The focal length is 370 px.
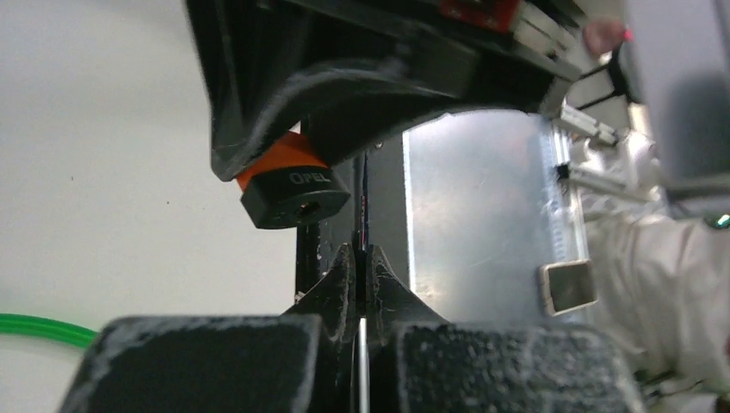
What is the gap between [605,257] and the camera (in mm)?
781

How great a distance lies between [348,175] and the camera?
410 millimetres

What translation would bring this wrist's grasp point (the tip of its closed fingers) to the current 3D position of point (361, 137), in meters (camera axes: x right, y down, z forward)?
(0.000, -0.048, 0.011)

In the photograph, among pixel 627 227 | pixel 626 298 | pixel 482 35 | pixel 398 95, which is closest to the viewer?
pixel 482 35

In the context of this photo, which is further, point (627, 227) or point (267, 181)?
point (627, 227)

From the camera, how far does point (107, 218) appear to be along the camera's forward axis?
27.6cm

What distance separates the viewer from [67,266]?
0.257 metres

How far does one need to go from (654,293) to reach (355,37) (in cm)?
89.1

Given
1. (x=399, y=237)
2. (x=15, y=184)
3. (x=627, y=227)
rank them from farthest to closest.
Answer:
(x=627, y=227), (x=399, y=237), (x=15, y=184)

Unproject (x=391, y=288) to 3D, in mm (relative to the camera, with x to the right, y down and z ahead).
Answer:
(6, 21, 97)

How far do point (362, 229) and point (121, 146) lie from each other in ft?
0.762

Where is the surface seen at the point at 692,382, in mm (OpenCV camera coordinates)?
(653, 352, 738)

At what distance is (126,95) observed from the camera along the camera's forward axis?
0.299 meters

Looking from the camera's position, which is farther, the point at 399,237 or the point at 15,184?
the point at 399,237

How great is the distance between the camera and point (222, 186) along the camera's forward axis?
33.1 cm

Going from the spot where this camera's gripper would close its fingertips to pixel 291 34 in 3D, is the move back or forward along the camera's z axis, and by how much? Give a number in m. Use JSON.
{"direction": "back", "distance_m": 0.048}

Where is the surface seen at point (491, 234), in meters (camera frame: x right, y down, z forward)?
(0.183, 0.040, 0.544)

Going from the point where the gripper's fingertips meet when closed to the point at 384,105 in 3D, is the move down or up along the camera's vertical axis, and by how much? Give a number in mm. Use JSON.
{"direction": "up", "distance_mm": 59}

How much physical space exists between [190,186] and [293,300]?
0.138 m

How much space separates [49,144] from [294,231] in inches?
7.85

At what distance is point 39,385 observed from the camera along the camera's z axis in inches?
9.38

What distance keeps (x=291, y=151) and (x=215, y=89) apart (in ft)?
0.129

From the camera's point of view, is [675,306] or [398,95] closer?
[398,95]

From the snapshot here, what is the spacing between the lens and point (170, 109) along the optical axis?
0.318m

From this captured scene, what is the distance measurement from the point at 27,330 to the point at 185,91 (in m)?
0.212

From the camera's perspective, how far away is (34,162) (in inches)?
10.13

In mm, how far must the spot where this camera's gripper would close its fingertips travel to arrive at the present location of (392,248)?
281
